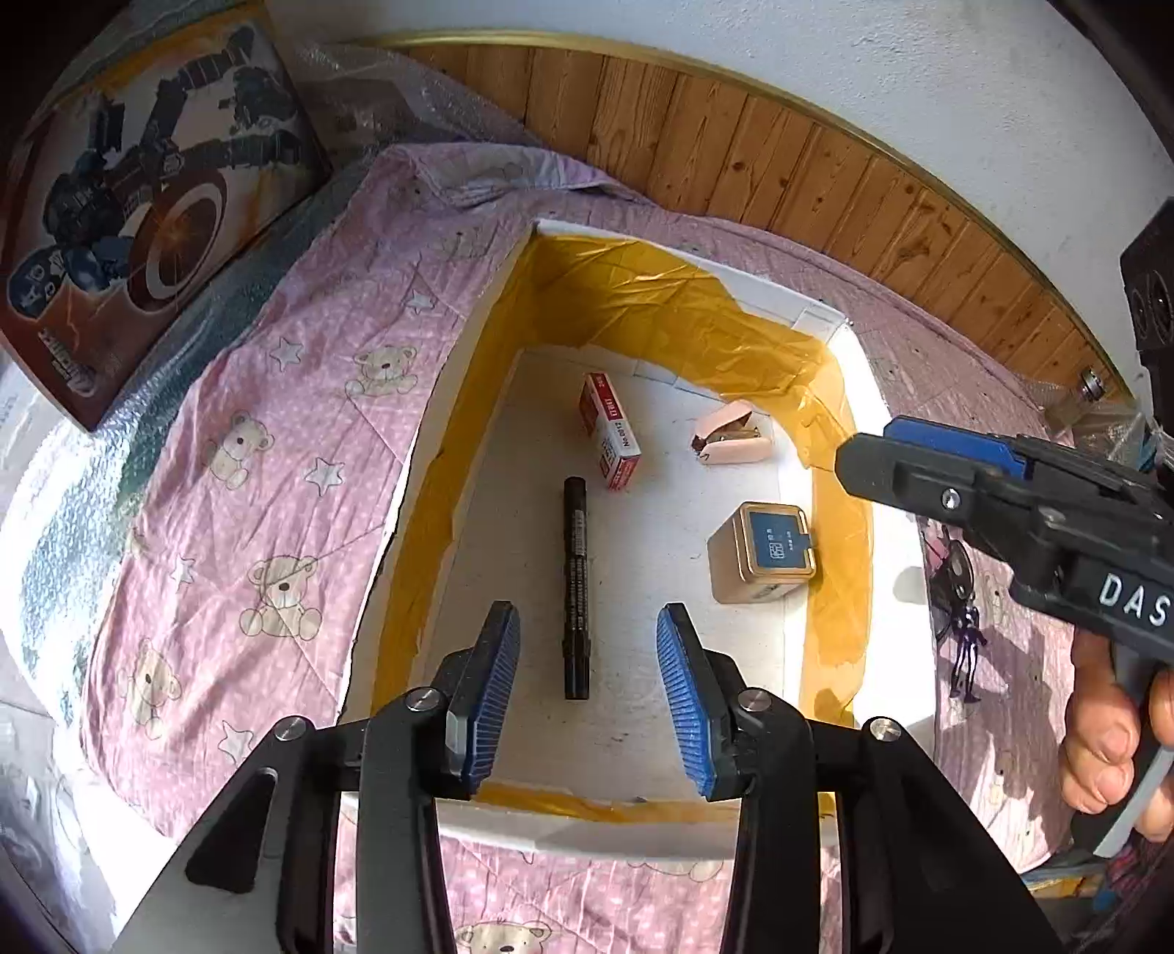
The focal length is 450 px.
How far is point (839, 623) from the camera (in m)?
0.218
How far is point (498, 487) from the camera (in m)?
0.284
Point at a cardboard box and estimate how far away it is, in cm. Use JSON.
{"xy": [601, 412], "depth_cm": 28.3}
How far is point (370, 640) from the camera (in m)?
0.136
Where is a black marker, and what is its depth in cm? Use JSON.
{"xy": [577, 643], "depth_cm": 24.0}
